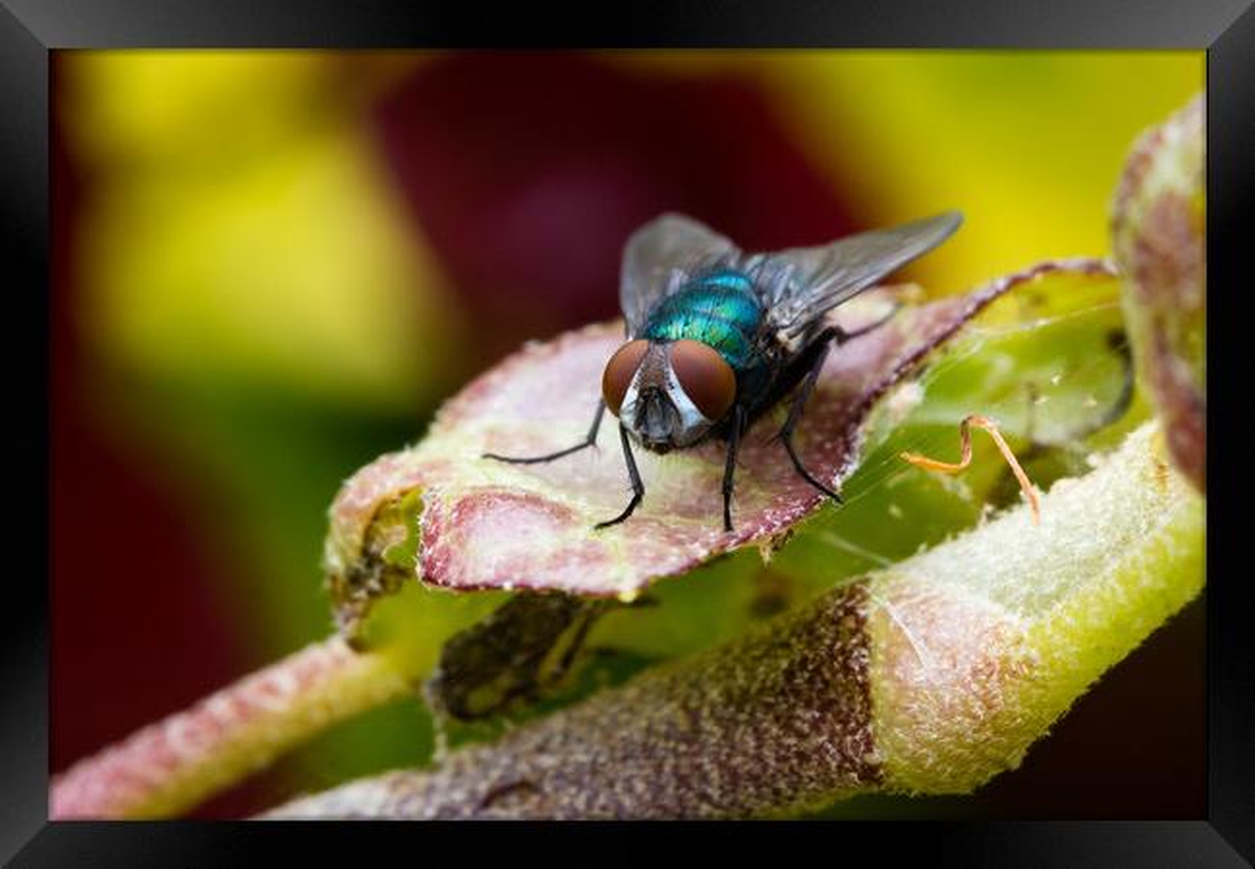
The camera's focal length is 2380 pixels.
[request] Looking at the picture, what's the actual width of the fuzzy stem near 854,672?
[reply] 0.5 cm
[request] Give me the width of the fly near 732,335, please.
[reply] 0.8 cm
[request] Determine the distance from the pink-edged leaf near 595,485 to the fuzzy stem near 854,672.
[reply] 0.7 cm
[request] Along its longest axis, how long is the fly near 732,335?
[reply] 1.3 cm
